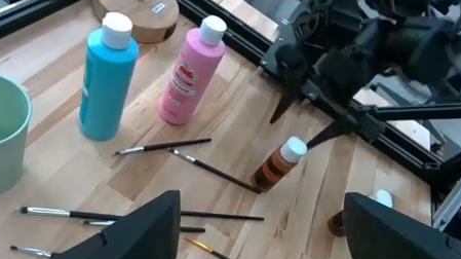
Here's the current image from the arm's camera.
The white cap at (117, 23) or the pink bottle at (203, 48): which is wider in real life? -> pink bottle
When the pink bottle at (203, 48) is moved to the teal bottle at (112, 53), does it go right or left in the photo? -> left
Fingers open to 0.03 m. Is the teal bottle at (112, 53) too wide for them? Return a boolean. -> True
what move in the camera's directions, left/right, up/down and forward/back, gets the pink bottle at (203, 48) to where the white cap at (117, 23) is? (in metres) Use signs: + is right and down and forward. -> [-0.075, -0.001, -0.073]
